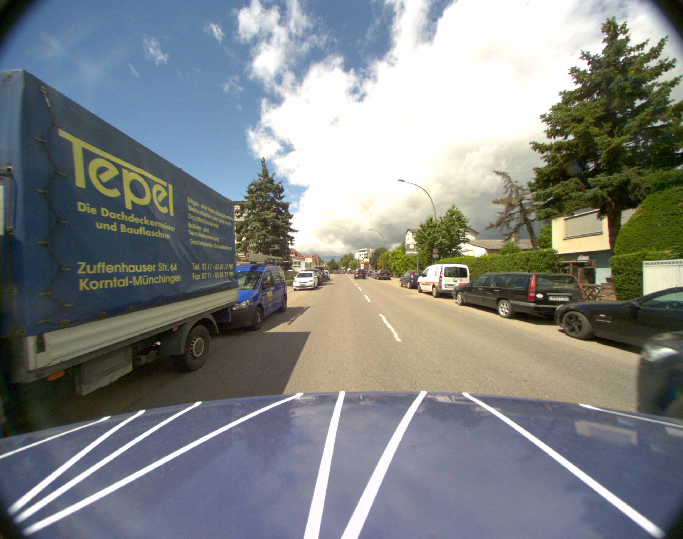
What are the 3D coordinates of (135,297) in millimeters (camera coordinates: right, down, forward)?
(-2203, 264, 2547)

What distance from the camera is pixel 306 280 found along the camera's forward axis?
18573 mm

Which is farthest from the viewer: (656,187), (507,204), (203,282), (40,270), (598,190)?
(507,204)

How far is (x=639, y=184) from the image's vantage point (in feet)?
30.5

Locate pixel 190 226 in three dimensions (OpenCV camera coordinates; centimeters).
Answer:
(-231, -69, 363)

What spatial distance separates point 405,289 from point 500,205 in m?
8.38

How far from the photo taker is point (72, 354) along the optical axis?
6.56ft

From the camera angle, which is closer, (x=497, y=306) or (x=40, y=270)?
(x=40, y=270)

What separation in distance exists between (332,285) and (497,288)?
18043 millimetres

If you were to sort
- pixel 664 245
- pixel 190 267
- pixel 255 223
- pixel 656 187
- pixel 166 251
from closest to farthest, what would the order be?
pixel 166 251 < pixel 190 267 < pixel 664 245 < pixel 656 187 < pixel 255 223

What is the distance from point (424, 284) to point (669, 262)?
903 cm

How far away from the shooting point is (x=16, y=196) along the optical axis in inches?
66.2

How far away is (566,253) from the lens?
63.9 feet

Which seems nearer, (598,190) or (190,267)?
(190,267)

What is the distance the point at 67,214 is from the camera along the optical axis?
1.95 m

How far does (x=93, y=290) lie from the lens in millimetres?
2132

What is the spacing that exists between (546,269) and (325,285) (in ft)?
59.6

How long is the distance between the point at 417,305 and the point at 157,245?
979 centimetres

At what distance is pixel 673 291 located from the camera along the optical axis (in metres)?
5.89

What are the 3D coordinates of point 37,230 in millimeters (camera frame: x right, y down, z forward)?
(-2254, -307, 1771)

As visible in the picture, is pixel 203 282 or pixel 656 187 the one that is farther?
pixel 656 187

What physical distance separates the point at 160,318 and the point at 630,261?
11.3 meters

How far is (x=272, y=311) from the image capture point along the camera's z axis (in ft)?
24.9
